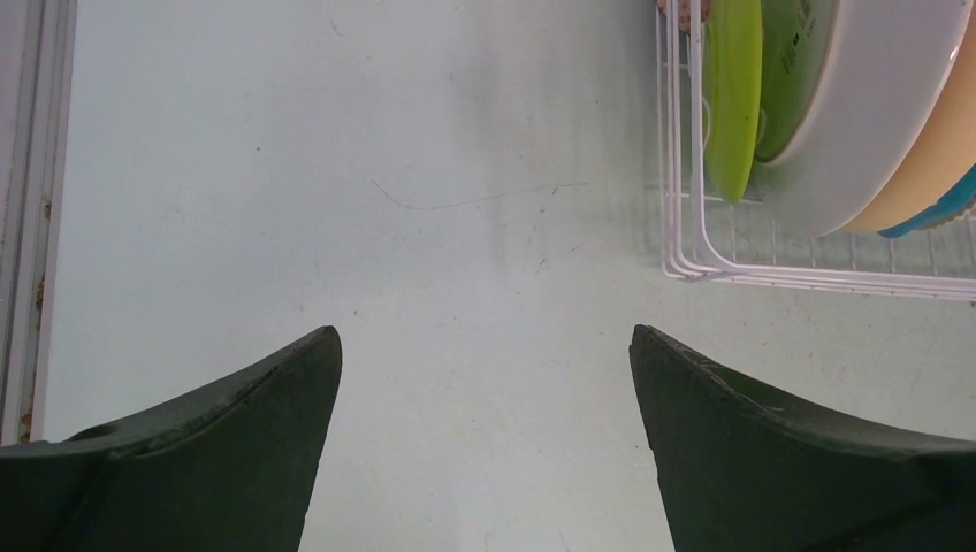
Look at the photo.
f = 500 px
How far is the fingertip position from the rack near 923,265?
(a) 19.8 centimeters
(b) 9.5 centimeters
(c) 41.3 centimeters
c
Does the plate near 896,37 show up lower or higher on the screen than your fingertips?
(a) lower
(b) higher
b
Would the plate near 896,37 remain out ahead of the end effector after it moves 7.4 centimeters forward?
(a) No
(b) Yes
b
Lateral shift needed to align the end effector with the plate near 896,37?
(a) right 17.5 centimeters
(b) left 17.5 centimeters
a
